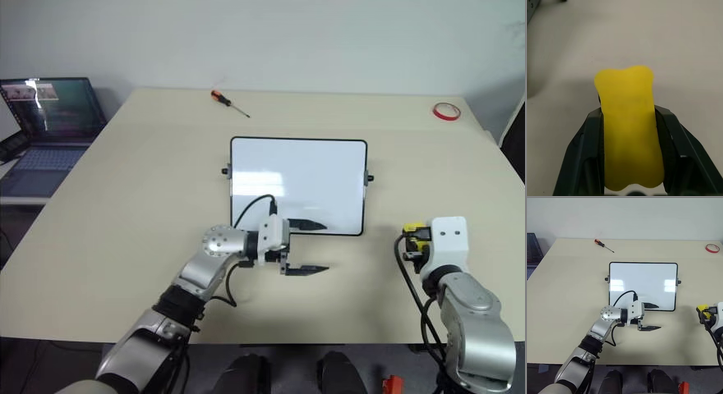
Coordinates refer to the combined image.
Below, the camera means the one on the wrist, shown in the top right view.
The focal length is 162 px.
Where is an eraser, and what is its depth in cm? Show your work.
Pixel: (630, 131)
Edge pixels: (623, 69), (635, 183)
Apparent size = sqrt((635 - 623)^2 + (183 - 69)^2) = 115 px
Real size ≈ 6.3 cm
Distance from the camera = focal length * real size / apparent size = 162 * 6.3 / 115 = 8.9 cm
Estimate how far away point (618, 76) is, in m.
0.10
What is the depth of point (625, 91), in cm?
9.3
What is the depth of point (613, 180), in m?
0.07
